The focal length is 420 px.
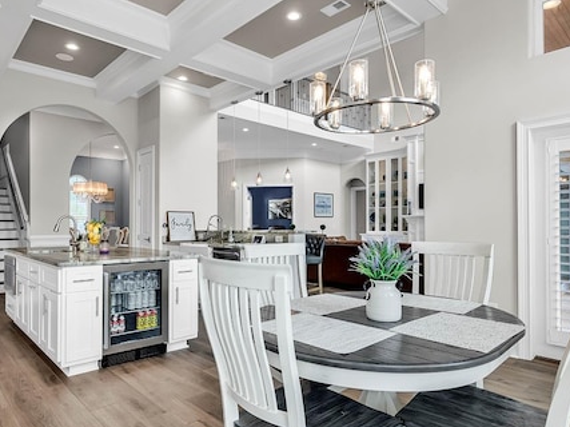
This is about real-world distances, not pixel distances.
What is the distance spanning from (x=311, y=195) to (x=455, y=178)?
7.86 m

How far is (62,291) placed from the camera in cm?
301

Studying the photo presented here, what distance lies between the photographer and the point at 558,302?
3.55 m

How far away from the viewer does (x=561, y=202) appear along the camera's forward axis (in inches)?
140

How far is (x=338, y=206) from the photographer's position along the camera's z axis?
1248 centimetres

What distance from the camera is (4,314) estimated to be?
497 cm

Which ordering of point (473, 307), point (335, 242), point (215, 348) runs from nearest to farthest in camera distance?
point (215, 348) → point (473, 307) → point (335, 242)

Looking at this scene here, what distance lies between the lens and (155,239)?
626 cm

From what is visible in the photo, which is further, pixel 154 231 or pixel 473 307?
pixel 154 231

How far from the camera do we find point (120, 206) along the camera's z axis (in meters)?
13.2

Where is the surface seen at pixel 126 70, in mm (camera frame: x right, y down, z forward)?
(-2110, -1895, 5394)

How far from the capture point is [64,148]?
7.94 meters

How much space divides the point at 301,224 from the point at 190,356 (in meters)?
8.26

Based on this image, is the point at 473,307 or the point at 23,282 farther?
the point at 23,282

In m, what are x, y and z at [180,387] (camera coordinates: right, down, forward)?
(-0.75, 1.25, 2.91)

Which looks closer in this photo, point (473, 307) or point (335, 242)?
point (473, 307)

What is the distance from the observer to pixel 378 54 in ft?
23.4

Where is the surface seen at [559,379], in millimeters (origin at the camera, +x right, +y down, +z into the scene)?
(819, 499, 1299)

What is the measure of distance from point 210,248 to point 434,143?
2873 millimetres

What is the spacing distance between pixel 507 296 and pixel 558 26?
2.30 m

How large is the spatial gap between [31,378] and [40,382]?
0.13m

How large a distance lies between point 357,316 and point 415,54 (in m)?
6.23

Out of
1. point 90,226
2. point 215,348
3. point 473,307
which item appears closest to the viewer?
point 215,348
